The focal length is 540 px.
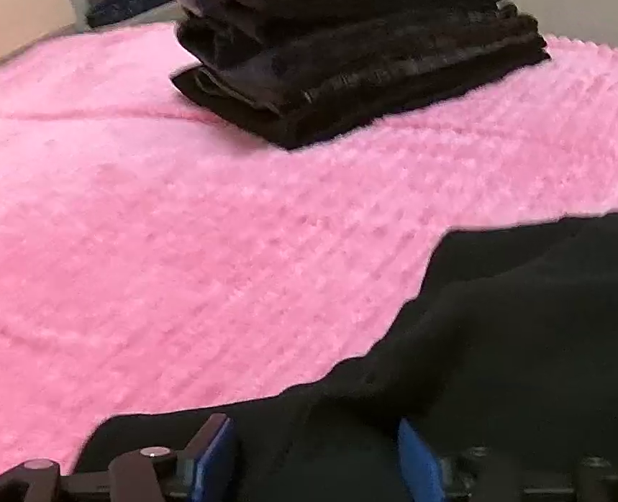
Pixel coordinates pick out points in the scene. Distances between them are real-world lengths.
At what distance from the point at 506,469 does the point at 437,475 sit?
13 millimetres

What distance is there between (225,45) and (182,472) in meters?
0.42

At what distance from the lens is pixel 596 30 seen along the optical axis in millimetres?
1288

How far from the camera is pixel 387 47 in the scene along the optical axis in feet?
1.57

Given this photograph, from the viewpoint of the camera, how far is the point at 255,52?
0.45m

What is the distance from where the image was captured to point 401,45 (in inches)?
18.95

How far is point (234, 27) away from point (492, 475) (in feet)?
1.44

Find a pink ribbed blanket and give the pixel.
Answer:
[196,243]

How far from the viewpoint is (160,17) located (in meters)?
1.43

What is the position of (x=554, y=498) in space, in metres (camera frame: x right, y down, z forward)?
(0.044, 0.043, 0.082)

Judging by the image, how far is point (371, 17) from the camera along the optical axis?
464 millimetres

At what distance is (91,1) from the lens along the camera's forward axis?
58.80 inches

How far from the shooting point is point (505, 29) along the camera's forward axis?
51.2 cm

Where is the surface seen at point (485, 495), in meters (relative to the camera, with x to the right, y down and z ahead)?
(0.030, 0.041, 0.081)
